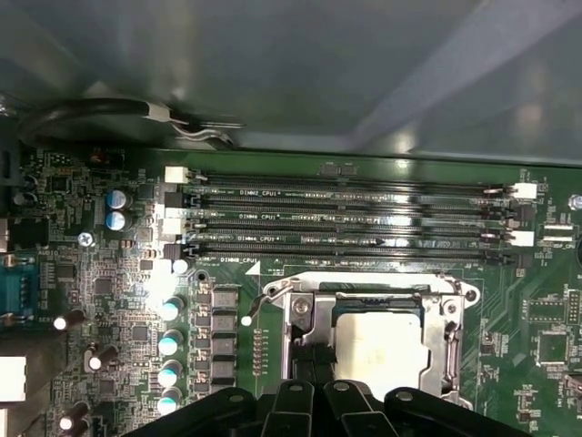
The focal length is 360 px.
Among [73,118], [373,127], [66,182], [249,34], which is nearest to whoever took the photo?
[249,34]

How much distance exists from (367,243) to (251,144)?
7.0 cm

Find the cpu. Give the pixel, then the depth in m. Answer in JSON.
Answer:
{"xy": [380, 350], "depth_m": 0.163}

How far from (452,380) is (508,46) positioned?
15.3cm

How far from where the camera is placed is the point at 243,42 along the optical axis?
73 millimetres

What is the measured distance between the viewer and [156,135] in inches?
5.61

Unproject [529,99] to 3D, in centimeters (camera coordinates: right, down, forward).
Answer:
(5.8, -3.0, 8.7)

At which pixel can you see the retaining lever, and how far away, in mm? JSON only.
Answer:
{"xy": [257, 307], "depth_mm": 165}

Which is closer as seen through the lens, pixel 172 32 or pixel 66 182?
pixel 172 32

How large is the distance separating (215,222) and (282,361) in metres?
0.070

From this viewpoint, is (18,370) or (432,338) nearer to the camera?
(18,370)

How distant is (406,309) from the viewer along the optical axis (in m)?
0.164

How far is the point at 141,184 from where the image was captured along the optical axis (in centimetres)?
15.9

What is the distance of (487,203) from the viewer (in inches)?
6.61

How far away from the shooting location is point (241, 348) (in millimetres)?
166

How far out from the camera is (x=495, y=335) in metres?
0.176

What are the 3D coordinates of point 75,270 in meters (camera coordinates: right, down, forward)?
(-0.096, 0.021, 0.158)

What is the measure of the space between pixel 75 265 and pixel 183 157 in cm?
6.8

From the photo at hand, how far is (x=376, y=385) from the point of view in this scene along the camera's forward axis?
6.47 inches
